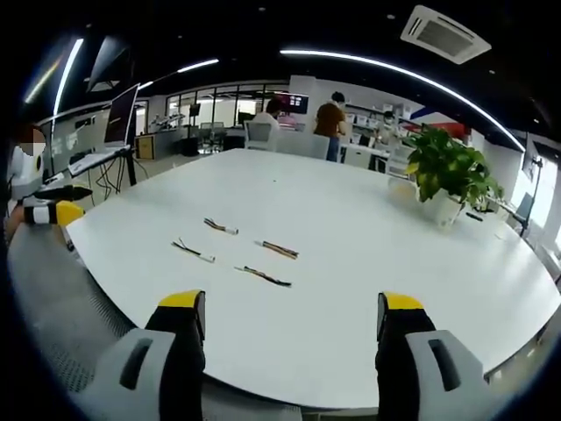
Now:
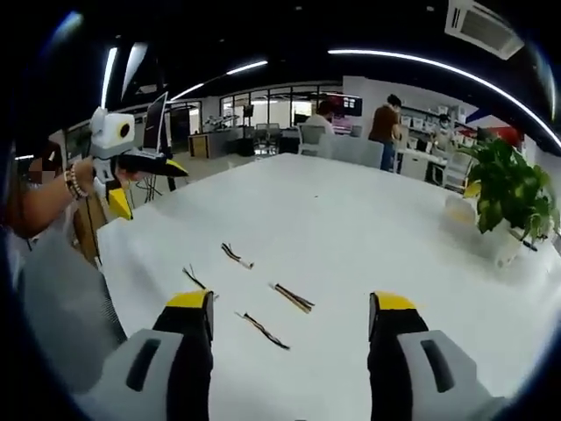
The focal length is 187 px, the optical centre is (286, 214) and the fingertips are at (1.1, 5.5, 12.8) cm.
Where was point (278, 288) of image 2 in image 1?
[265, 244]
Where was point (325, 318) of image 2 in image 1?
[311, 262]
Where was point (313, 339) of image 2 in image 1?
[307, 276]
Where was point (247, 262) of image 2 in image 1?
[233, 229]
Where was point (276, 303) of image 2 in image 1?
[267, 255]
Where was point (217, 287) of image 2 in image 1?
[210, 250]
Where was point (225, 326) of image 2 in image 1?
[229, 279]
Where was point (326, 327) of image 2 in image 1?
[314, 267]
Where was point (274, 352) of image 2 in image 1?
[279, 290]
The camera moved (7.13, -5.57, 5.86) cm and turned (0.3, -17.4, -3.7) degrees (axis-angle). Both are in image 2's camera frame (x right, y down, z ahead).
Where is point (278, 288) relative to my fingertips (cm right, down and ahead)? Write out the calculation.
Same point in image 1: (265, 244)
Lens distortion: small
With the camera's turn undone = (265, 244) rotated by (-0.3, 17.4, 3.7) degrees = (320, 246)
Parallax in x = 320 − 278 = 42 px
Pixels from centre = 320 − 286 = 34 px
Depth = (focal length × move right − pixels from centre × move ahead) ÷ parallax = (187 × 7.13 − 34 × 5.86) ÷ 42 = (1333.31 − 199.24) ÷ 42 = 1134.07 ÷ 42 = 27.0 cm
Right of the camera ≈ -1.4 cm
Down from the camera ≈ 11.3 cm
Offset = (right, down, depth) − fingertips = (-1.4, 11.3, 27.0) − (1.1, 5.5, 12.8) = (-2.5, 5.8, 14.2) cm
If I closed now, would that point be between the fingertips? no
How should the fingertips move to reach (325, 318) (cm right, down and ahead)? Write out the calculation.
Same point in image 1: (311, 262)
Lens distortion: too large to triangulate
Estimated depth ≈ 22.3 cm
Right of the camera ≈ 5.3 cm
Down from the camera ≈ 14.3 cm
Offset = (right, down, depth) − fingertips = (5.3, 14.3, 22.3) − (1.1, 5.5, 12.8) = (4.2, 8.8, 9.5) cm
If I closed now, would that point be between the fingertips? no
